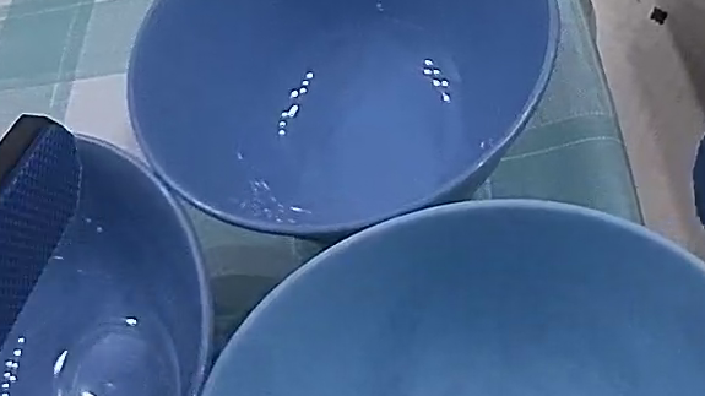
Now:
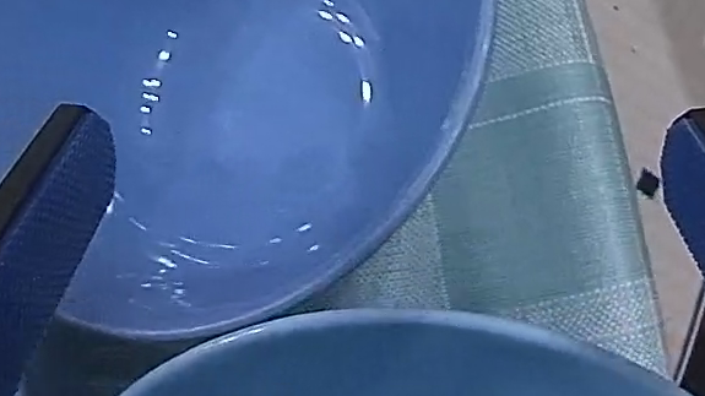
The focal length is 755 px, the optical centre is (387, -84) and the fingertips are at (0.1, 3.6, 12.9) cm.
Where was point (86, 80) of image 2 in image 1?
[209, 135]
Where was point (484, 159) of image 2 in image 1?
[529, 181]
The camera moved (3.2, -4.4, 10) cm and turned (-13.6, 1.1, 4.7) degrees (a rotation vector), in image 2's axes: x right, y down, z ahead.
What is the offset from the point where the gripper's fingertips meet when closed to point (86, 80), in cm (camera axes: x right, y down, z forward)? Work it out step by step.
Match in image 1: (209, 135)
Lens distortion: too large to triangulate
Depth ≈ 23.2 cm
Right of the camera ≈ -10.0 cm
Down from the camera ≈ 5.4 cm
Offset = (right, down, depth) - fingertips = (-10.0, 5.4, 23.2) - (0.1, 3.6, 12.9) = (-10.1, 1.8, 10.3) cm
If I closed now, would that point be between the fingertips? no
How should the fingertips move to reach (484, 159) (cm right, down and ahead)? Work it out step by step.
Match in image 1: (529, 181)
Lens distortion: large, but it mostly cancels out here
With the camera's turn undone = (529, 181) rotated by (13.6, -1.1, -4.7) degrees = (520, -20)
Parallax in y = -20 - 159 = -179 px
Pixels from centre = -20 - (-84) = 64 px
Depth = (focal length · move down - pixels from centre · move ahead) / parallax = (755 · (-4.4) - 64 · 10) / (-179) = (-3322 - 640) / (-179) = -3962 / (-179) = 22.1 cm
Right of the camera ≈ 3.0 cm
Down from the camera ≈ 7.4 cm
Offset = (right, down, depth) - fingertips = (3.0, 7.4, 22.1) - (0.1, 3.6, 12.9) = (2.9, 3.8, 9.2) cm
If I closed now, would that point be between the fingertips? no
